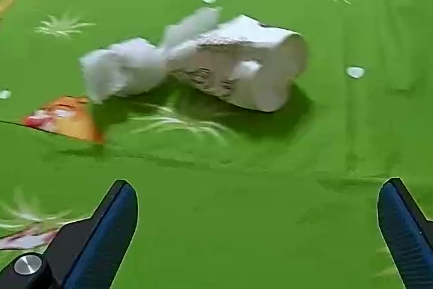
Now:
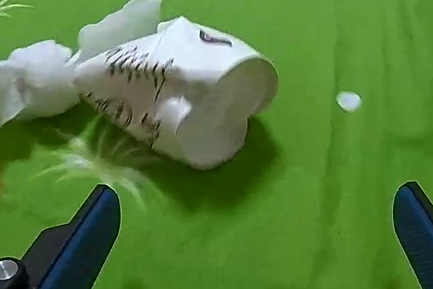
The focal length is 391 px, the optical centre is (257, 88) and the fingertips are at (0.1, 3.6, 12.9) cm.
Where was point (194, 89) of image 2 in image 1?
[261, 54]
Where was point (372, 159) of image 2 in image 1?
[376, 104]
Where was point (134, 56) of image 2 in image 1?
[215, 38]
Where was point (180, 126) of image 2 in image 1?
[252, 79]
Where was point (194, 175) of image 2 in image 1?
[260, 115]
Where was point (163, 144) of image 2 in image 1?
[234, 99]
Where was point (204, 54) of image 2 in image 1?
[264, 33]
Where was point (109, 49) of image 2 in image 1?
[193, 38]
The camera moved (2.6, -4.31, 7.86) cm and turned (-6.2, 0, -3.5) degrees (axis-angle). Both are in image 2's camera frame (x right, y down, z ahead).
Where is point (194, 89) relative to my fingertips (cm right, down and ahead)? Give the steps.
Same point in image 1: (261, 54)
Lens distortion: small
Corrected for the turn = (261, 54) rotated by (6.2, 0, 3.5) degrees = (264, 11)
Parallax in y = 11 − 89 = -78 px
Pixels from centre = 11 − 88 = -77 px
Depth = (focal length × move down − pixels from centre × move ahead) ÷ parallax = (391 × (-4.31) − (-77) × 7.86) ÷ (-78) = (-1685.21 − (-605.22)) ÷ (-78) = -1079.99 ÷ (-78) = 13.8 cm
Right of the camera = (x − centre x) × depth ÷ focal length = (194 − 257) × 13.8 ÷ 391 = -2.2 cm
Down from the camera = (y − centre y) × depth ÷ focal length = (89 − 88) × 13.8 ÷ 391 = 0.0 cm
From the fingertips = (right, down, depth) − fingertips = (-2.2, 0.0, 13.8) − (0.1, 3.6, 12.9) = (-2.3, -3.6, 0.9) cm
Would closing now pinch that exact spot? no
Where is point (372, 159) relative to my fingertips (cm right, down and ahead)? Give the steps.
Same point in image 1: (376, 104)
Lens distortion: small
Corrected for the turn = (376, 104) rotated by (6.2, 0, 3.5) degrees = (376, 69)
Parallax in y = 69 − 159 = -90 px
Pixels from centre = 69 − 88 = -19 px
Depth = (focal length × move down − pixels from centre × move ahead) ÷ parallax = (391 × (-4.31) − (-19) × 7.86) ÷ (-90) = (-1685.21 − (-149.34)) ÷ (-90) = -1535.87 ÷ (-90) = 17.1 cm
Right of the camera ≈ 5.2 cm
Down from the camera ≈ 3.2 cm
From the fingertips = (right, down, depth) − fingertips = (5.2, 3.2, 17.1) − (0.1, 3.6, 12.9) = (5.1, -0.4, 4.2) cm
Would closing now pinch that exact spot? no
